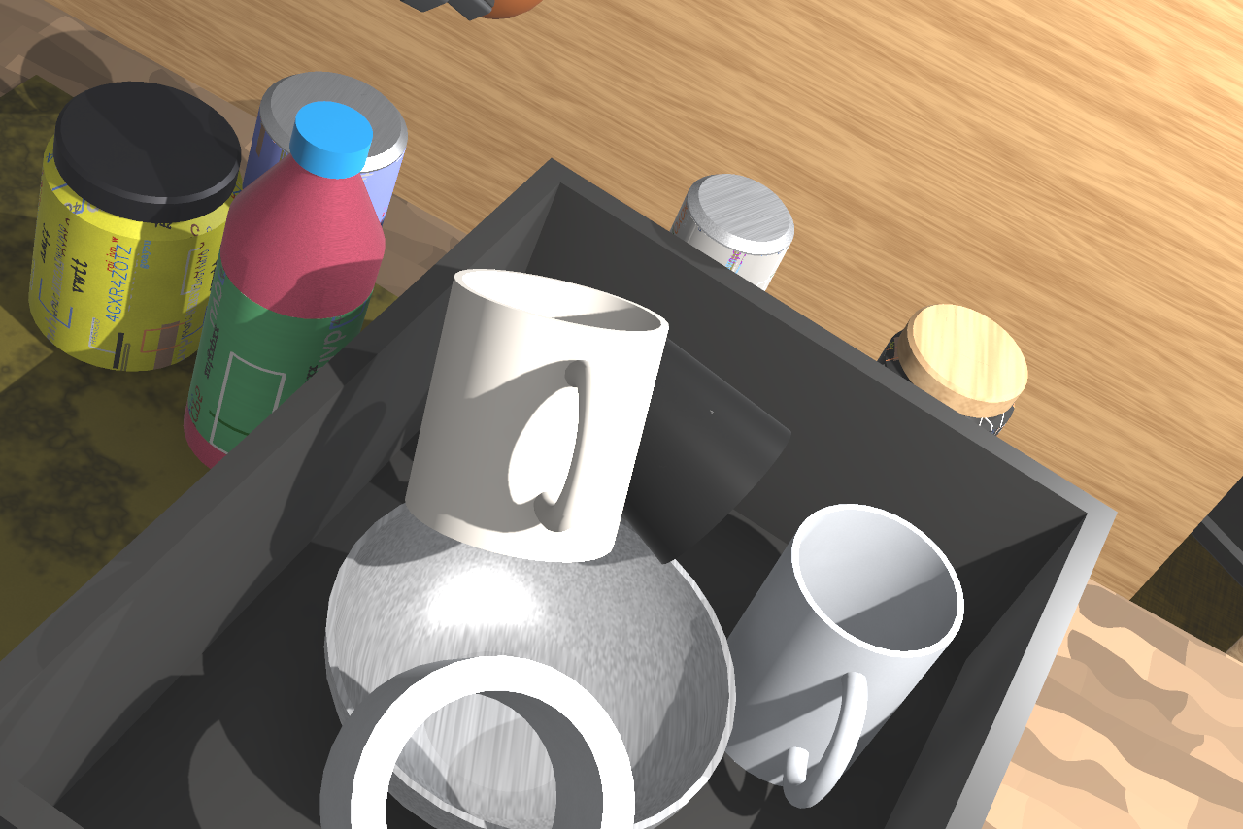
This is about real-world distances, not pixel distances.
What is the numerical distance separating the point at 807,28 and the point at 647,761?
0.60 meters

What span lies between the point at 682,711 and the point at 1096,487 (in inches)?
25.84

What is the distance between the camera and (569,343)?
2.006 feet

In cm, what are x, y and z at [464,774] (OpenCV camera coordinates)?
(-6.4, 14.6, 70.4)

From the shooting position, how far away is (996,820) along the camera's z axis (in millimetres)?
784

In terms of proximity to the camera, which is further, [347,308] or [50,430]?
[50,430]

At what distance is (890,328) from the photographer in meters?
1.28

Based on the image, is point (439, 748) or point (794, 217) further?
point (794, 217)

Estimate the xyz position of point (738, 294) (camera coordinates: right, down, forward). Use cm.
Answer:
(5.2, -5.4, 77.9)

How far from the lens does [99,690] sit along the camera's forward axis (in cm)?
61.4

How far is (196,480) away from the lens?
76.5 centimetres

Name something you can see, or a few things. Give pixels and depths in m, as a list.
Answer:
- jar (131,224): 0.725 m

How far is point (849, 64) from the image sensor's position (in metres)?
1.16

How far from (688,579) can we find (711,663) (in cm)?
3.8

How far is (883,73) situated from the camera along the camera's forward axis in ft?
3.79

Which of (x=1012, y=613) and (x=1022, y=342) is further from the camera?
(x=1022, y=342)

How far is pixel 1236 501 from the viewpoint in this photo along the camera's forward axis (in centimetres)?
173.5

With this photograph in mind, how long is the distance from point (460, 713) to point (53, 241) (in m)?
0.27
